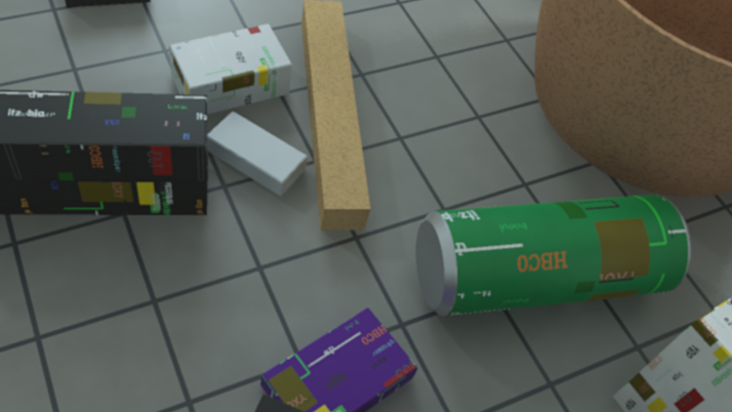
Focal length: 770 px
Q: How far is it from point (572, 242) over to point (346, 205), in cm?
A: 11.8
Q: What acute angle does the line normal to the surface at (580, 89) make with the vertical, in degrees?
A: 81
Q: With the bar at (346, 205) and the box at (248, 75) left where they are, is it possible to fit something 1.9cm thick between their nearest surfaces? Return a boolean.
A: False
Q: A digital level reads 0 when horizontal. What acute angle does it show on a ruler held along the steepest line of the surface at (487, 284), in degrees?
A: 56
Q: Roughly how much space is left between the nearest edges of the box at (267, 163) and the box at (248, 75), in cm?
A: 1.3
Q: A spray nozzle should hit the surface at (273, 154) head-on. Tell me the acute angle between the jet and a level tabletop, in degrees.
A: 90
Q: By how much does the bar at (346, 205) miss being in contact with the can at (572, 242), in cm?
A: 2.8
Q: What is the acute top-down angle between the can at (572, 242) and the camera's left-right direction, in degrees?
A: 11
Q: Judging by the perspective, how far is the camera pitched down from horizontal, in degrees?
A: 54
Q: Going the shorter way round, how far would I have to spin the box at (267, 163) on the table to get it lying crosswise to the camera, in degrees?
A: 32
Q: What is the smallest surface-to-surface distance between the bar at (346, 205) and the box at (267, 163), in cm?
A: 0.5
